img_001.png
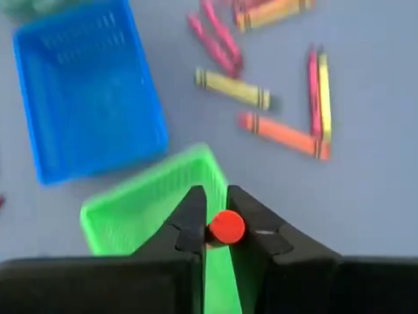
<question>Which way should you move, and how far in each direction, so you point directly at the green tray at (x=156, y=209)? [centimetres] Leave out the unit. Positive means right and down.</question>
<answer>(-4.3, 8.7)</answer>
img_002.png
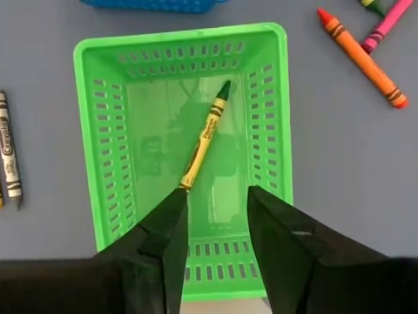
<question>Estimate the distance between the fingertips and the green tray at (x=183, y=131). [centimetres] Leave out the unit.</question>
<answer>10.8</answer>
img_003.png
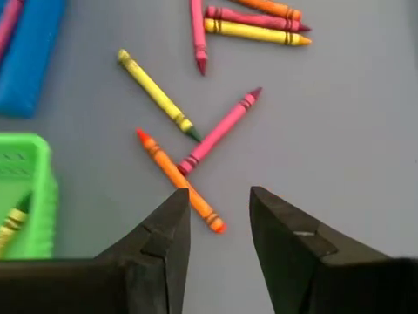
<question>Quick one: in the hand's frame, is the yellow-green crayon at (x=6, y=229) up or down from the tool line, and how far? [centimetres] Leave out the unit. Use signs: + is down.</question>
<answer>4.6</answer>
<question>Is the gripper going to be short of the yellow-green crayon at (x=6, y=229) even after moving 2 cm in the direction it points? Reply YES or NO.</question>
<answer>YES.</answer>
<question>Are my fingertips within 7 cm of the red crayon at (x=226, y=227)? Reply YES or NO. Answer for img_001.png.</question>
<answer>YES.</answer>
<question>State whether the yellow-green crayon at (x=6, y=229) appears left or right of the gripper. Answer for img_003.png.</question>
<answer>left</answer>
